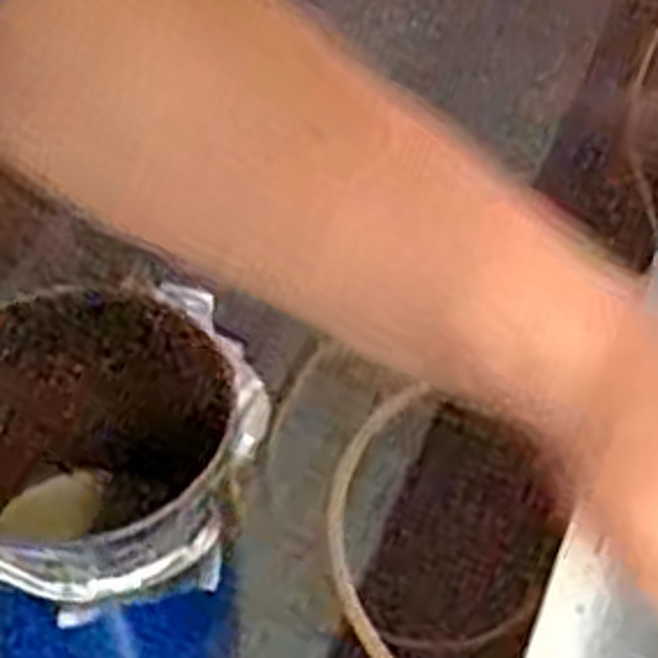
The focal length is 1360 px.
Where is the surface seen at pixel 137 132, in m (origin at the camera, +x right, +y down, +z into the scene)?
(-0.058, -0.059, 0.421)

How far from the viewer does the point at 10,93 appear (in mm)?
437

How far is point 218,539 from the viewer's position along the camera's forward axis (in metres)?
1.199

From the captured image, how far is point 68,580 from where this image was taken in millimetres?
1109

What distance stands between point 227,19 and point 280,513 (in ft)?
3.216

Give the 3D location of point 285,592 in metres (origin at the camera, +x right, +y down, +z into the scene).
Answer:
(-0.043, 0.257, 1.323)

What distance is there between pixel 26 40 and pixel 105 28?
3.0 centimetres

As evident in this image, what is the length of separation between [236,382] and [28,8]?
0.816 metres

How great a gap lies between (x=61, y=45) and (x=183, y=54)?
4.5 centimetres

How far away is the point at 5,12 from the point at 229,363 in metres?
0.817

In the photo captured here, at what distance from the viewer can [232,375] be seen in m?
1.231

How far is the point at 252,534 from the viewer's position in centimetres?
134.0

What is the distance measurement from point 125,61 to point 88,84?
0.65 inches

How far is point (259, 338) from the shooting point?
1.312 meters

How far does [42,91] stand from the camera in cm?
43.2

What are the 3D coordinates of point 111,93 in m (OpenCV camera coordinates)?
(-0.066, -0.071, 0.423)

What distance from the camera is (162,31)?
408mm

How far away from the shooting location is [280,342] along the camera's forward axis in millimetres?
1312
